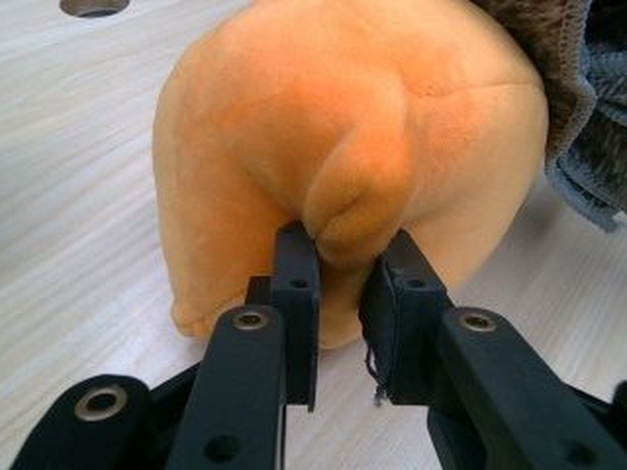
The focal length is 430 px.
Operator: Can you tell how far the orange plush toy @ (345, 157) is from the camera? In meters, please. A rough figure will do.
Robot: 0.08 m
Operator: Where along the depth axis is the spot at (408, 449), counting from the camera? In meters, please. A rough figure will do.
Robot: 0.15 m
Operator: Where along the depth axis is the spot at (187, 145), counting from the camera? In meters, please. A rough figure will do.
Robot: 0.09 m
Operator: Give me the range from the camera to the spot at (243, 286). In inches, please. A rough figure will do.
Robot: 4 in
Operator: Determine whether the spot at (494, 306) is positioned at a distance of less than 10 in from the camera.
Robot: Yep
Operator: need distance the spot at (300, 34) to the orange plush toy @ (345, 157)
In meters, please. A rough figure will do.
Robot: 0.03 m
